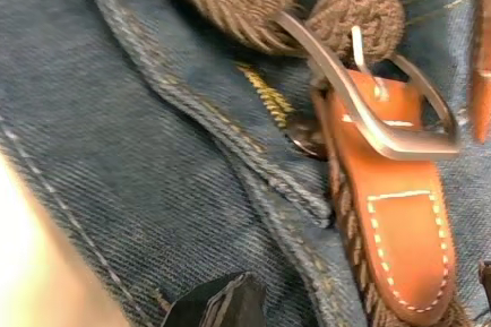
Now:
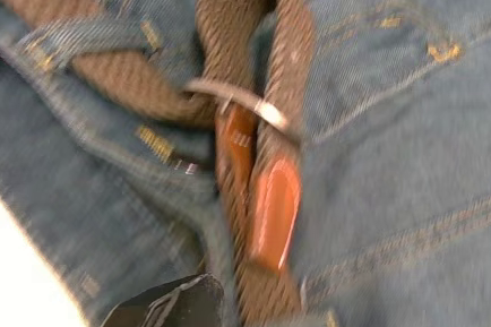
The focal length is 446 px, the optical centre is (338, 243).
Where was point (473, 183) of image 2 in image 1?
out of view
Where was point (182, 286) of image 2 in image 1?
on the gripper
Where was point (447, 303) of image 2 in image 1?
out of view
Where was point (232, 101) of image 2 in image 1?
moved
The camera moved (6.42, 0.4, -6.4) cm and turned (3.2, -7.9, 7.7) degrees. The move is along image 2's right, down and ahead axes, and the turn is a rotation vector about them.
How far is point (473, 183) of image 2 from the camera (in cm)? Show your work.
In image 1: out of view, so can't triangulate
Estimated depth ≈ 19.7 cm
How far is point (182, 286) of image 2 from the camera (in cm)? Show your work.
In image 1: it moves with the camera, so can't triangulate
Estimated depth ≈ 8.3 cm
